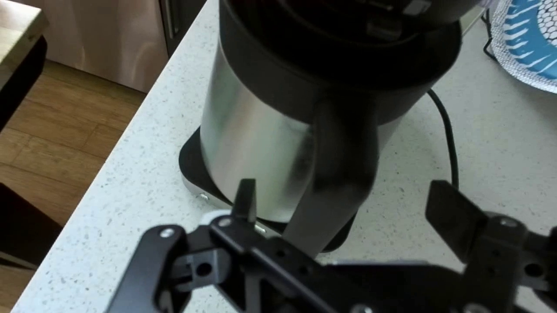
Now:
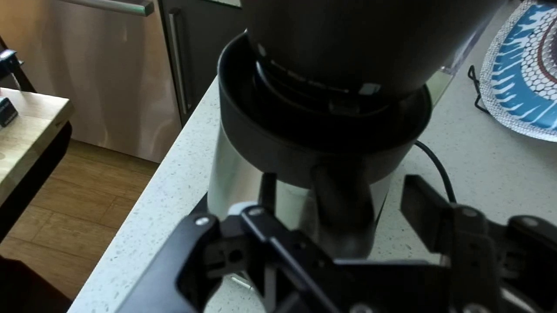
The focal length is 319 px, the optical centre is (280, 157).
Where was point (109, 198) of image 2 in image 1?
[91, 125]
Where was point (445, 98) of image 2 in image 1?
hidden
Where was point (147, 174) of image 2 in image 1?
[131, 102]
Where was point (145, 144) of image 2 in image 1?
[126, 70]
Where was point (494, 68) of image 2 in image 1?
[509, 11]
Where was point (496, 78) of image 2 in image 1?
[509, 22]
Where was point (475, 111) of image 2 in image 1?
[483, 57]
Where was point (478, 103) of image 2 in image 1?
[486, 48]
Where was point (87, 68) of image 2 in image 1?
out of view
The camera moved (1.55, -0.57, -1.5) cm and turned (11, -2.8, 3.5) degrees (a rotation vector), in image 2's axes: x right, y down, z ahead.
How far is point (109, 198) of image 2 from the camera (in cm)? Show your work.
Match in image 1: (91, 125)
Lens distortion: small
Corrected for the turn = (91, 125) rotated by (-11, 2.8, -3.5) degrees = (111, 197)
Shift in x = 111 − 109 = 2 px, too small to triangulate
Estimated depth ≈ 135.0 cm
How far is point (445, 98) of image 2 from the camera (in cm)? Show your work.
Match in image 1: hidden, so can't triangulate
Estimated depth ≈ 54.7 cm
